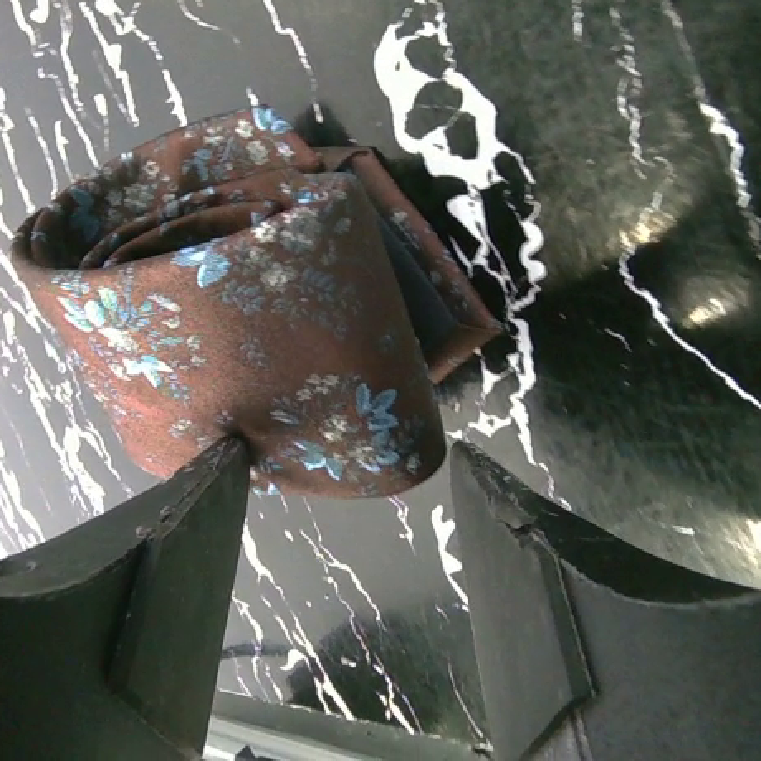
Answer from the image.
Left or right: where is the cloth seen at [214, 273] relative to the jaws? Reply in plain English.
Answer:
To reach the cloth seen at [214, 273], the hand has to go left.
